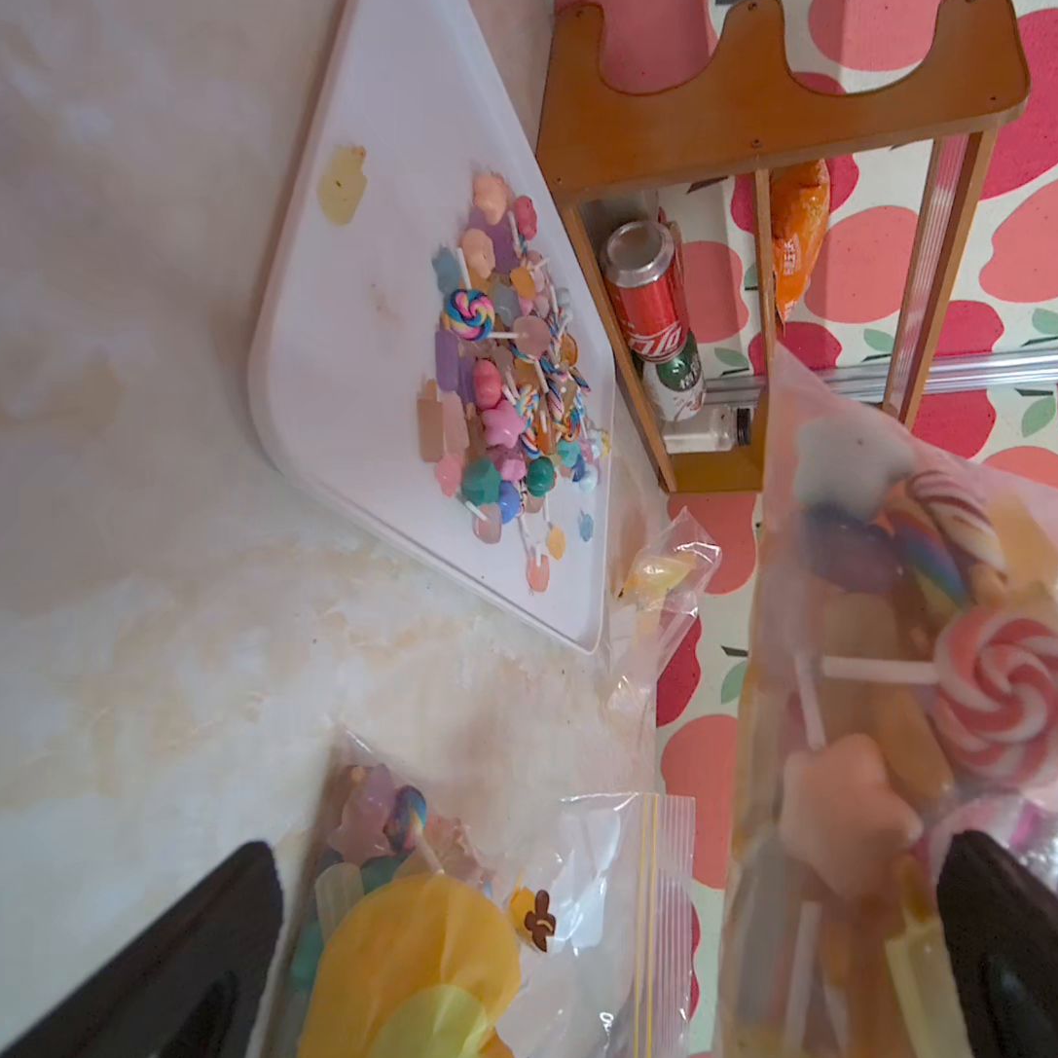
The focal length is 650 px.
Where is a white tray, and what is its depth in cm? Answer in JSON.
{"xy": [414, 98], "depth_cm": 30.6}
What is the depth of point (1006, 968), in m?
0.081
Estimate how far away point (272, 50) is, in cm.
22.2
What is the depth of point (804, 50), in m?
0.565
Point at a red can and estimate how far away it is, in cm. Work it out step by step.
Pixel: (641, 248)
Edges: (611, 298), (681, 285)
Span in the image = √((681 − 611)² + (298 − 285)²) = 71 px
Real span ≈ 6.1 cm
Depth = focal length × real span ÷ span in the image = 650 × 6.1 ÷ 71 = 55.8 cm
